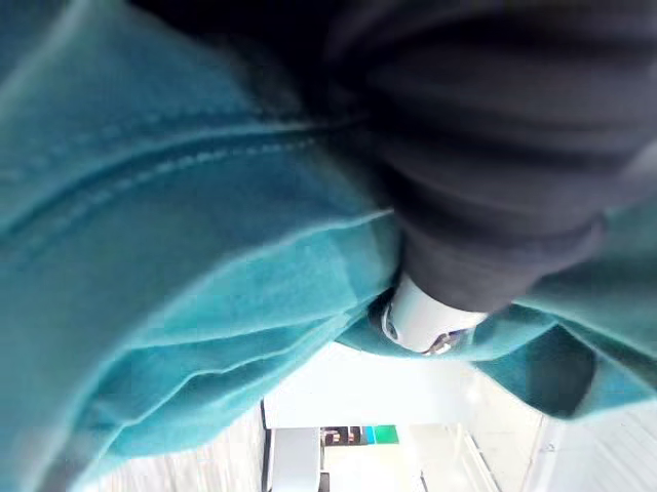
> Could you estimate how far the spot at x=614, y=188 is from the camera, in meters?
0.054 meters.
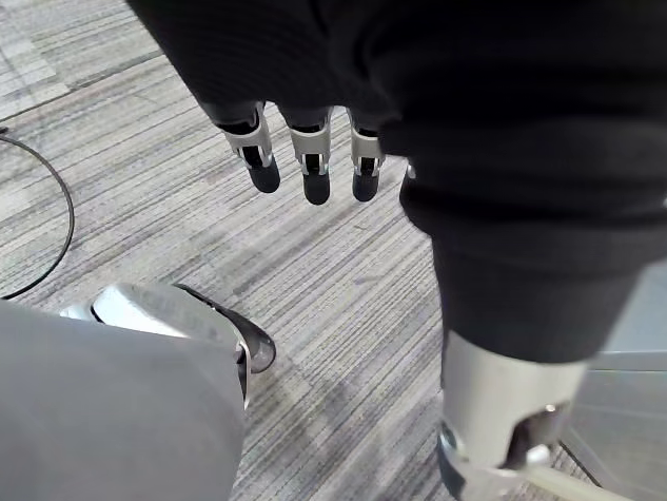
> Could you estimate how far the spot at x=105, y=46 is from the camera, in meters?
0.582 meters.
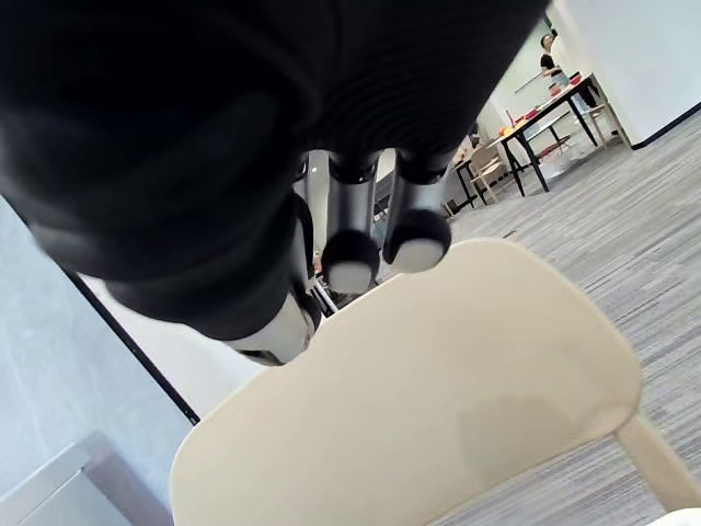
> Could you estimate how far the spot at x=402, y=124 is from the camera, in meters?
0.073 meters.
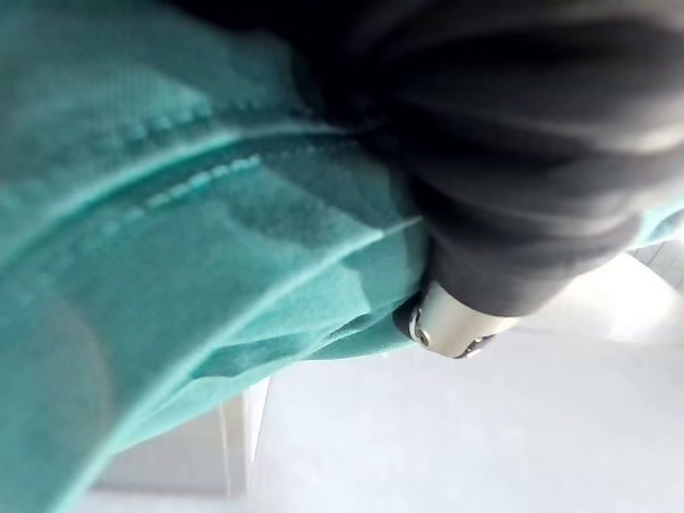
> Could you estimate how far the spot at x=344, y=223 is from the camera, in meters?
0.067 meters.
